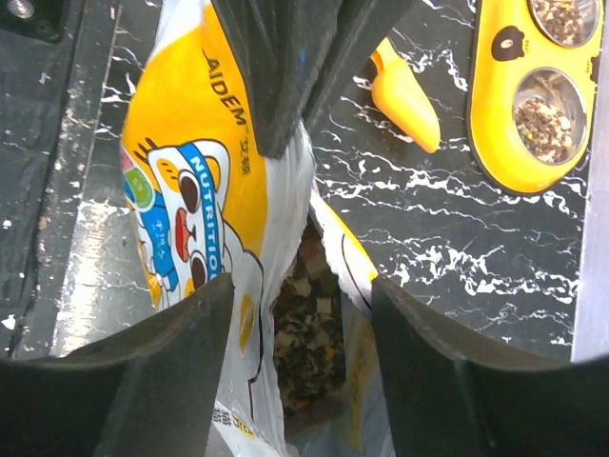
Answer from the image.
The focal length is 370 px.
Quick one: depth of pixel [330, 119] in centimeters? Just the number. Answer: 46.4
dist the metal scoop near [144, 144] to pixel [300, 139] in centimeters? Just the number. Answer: Not found
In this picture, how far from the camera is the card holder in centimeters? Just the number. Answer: Not in the image
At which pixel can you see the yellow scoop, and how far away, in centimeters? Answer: [404, 96], 43.3 centimeters
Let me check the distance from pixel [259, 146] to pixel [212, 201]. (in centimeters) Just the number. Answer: 5.5
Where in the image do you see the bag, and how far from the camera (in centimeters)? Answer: [182, 171], 19.4 centimeters
